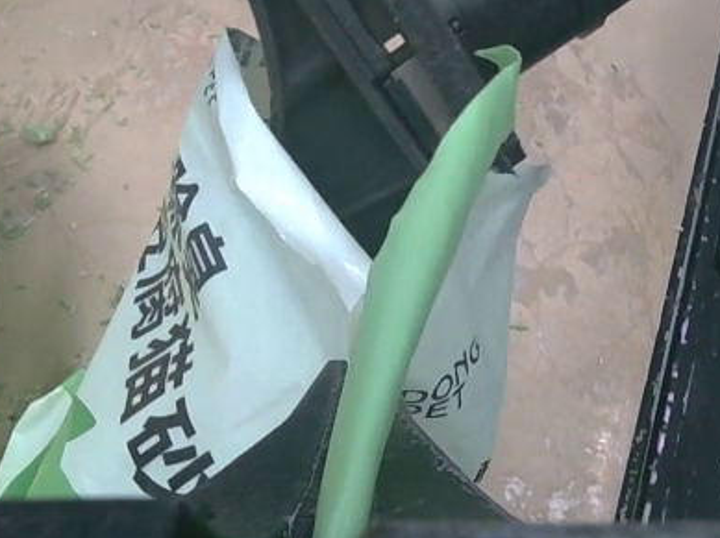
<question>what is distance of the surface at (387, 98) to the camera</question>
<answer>185 mm or so.</answer>
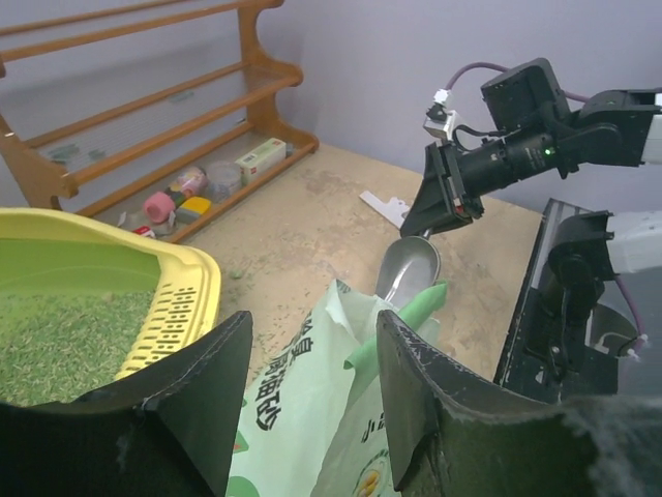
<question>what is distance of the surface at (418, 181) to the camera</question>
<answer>819 mm or so.</answer>
